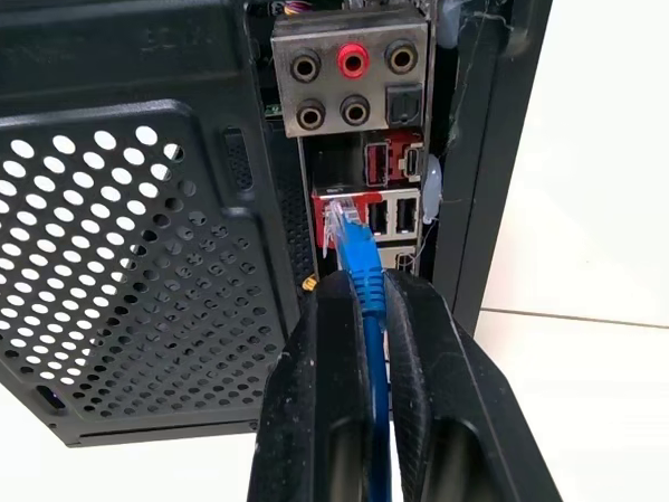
<question>Between the port at column 321, row 208 and point column 66, row 17, which is at greater depth? Answer in a sentence.</question>
<answer>It's the port at column 321, row 208.</answer>
<question>What distance separates point column 8, row 262 from the port at column 321, row 208? Tell me briefly.</question>
<answer>About 9.7 cm, straight-line.</answer>
<question>Ranking point column 121, row 432 and point column 255, row 120 by distance from the camera, which comes out farther? Answer in a sentence.</question>
<answer>Point column 121, row 432 is deeper.</answer>
<question>camera to point column 8, row 262 distance pls
Tell me briefly.</question>
<answer>13.0 cm.</answer>
<question>What's the camera-distance offset of point column 357, row 157 beyond point column 379, row 283? Tell me briefly.</question>
<answer>3.2 cm more distance.</answer>
<question>What's the depth of point column 474, row 225 in this frame? Tell me briefly.</question>
<answer>Approximately 13.5 cm.</answer>
<question>What is the true 3D distance from point column 474, row 225 to point column 379, row 283? Tell me briefly.</question>
<answer>~5.5 cm</answer>
